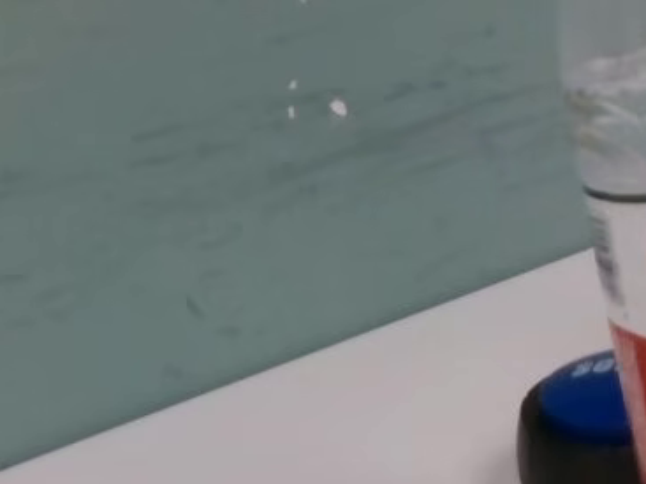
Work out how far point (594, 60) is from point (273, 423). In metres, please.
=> around 0.29 metres
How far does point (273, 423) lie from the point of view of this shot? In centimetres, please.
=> around 50 centimetres
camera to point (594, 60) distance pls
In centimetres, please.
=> around 25 centimetres
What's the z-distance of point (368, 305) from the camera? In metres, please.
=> around 0.59 metres
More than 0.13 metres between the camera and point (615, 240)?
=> yes
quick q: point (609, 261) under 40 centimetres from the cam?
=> yes
